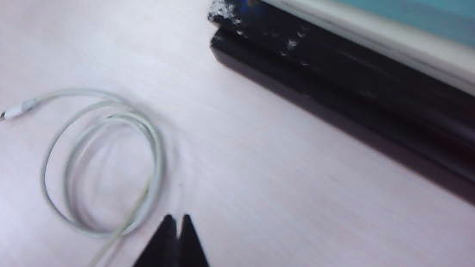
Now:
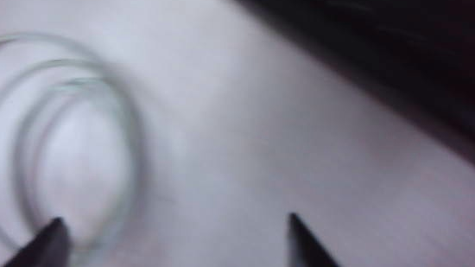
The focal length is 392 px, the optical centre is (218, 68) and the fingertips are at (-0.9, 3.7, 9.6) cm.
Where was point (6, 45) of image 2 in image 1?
[54, 99]
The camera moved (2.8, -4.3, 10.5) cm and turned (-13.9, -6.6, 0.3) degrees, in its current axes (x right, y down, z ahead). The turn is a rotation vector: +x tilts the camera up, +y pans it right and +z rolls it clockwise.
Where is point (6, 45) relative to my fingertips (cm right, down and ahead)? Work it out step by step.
Match in image 1: (54, 99)
Lens distortion: small
Without the rotation = (54, 99) rotated by (13.9, 6.6, -0.3) degrees = (104, 5)
Shift in x = 104 - 6 = 98 px
Pixels from centre = 104 - 218 = -114 px
Depth = (focal length * move right - pixels from centre * move ahead) / shift = (392 * 2.8 - (-114) * 10.5) / 98 = (1097.6 - (-1197)) / 98 = 2294.6 / 98 = 23.4 cm
Right of the camera = (x - centre x) * depth / focal length = (6 - 218) * 23.4 / 392 = -12.7 cm
Down from the camera = (y - centre y) * depth / focal length = (45 - 68) * 23.4 / 392 = -1.4 cm
From the fingertips = (right, down, depth) - fingertips = (-12.7, -1.4, 23.4) - (-0.9, 3.7, 9.6) = (-11.8, -5.1, 13.8) cm
Would the fingertips close on that exact spot? no
